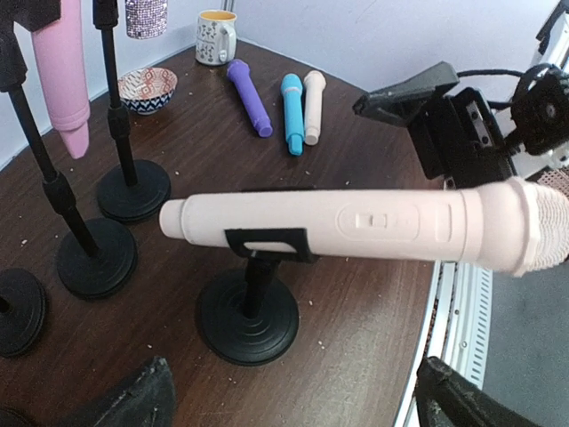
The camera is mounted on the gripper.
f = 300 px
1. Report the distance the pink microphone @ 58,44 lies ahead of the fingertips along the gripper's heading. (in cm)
8.0 cm
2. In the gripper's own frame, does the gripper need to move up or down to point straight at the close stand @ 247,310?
Down
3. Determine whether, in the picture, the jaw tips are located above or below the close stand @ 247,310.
Below
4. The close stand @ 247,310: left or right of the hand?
Left
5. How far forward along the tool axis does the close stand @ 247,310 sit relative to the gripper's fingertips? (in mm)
172 mm
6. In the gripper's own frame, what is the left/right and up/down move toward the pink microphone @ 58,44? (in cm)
Left by 13.5 cm, up by 13.2 cm
